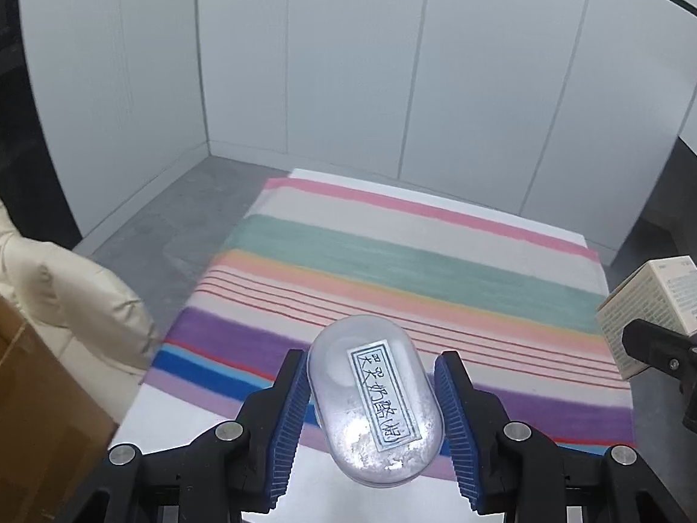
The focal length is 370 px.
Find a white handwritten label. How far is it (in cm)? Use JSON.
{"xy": [394, 424], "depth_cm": 10.3}
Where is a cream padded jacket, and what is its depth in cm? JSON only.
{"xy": [99, 329], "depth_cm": 35.4}
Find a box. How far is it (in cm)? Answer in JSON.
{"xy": [668, 293], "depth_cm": 13.2}
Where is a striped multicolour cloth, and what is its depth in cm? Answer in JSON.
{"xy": [320, 250], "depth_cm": 50.6}
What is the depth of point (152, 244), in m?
1.133
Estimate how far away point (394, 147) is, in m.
1.287
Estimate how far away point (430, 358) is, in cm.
39.9
